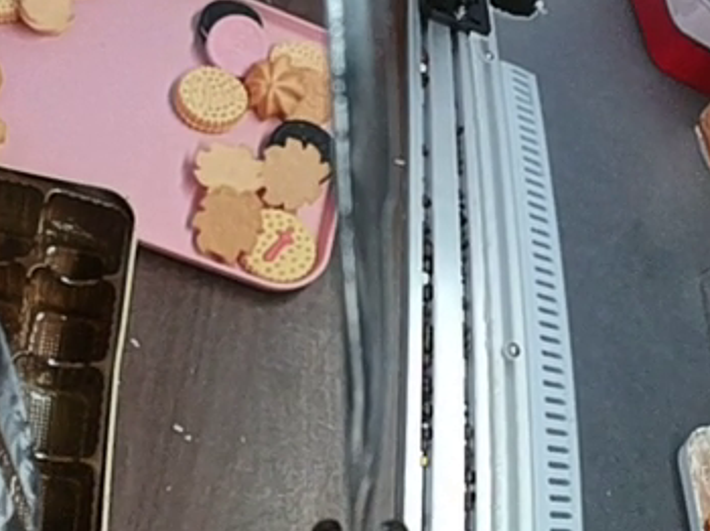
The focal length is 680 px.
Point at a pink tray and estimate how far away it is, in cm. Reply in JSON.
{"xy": [84, 102], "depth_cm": 40.1}
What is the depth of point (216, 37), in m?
0.453
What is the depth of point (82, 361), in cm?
28.7
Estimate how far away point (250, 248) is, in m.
0.377
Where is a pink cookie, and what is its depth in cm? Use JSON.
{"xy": [238, 41], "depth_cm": 45.8}
